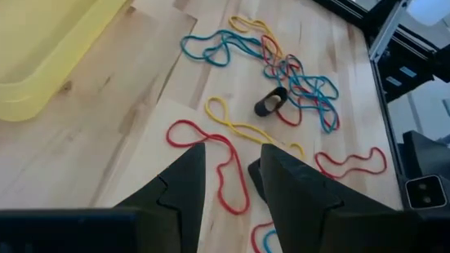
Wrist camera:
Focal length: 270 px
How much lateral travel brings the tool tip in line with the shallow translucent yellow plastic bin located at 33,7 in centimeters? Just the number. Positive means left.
20.1
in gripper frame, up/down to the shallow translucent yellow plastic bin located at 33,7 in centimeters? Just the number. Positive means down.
-6.1
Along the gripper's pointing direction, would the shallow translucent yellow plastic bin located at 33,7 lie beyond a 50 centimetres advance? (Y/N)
N
